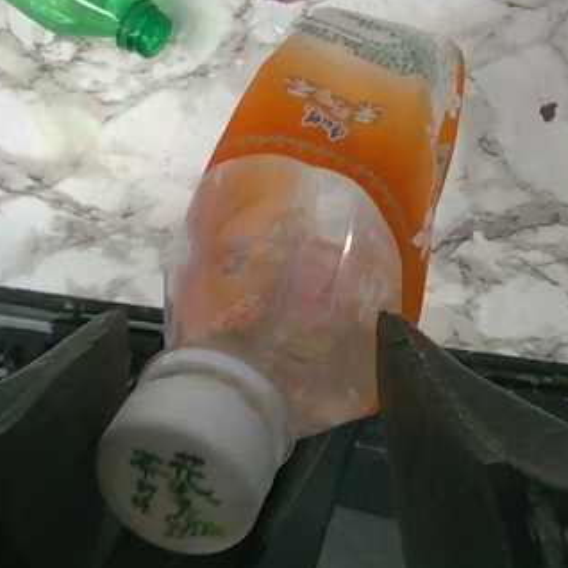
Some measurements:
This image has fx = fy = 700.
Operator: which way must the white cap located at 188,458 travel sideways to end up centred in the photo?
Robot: right
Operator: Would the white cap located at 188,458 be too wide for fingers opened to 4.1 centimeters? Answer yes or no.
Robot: no
